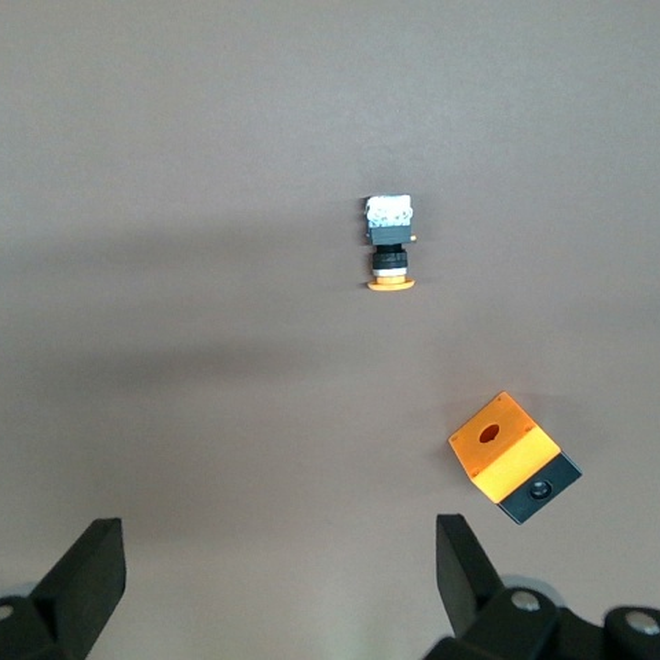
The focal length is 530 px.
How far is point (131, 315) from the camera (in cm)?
46.5
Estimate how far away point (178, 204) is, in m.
0.440
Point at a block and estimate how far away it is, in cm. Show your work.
Pixel: (509, 457)
Opposite edges: (472, 417), (549, 501)
Apparent size = sqrt((549 - 472)^2 + (501 - 417)^2) = 114 px
Physical size: about 9.5 cm
Depth = focal length * physical size / apparent size = 530 * 9.5 / 114 = 44.2 cm
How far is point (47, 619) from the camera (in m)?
0.111
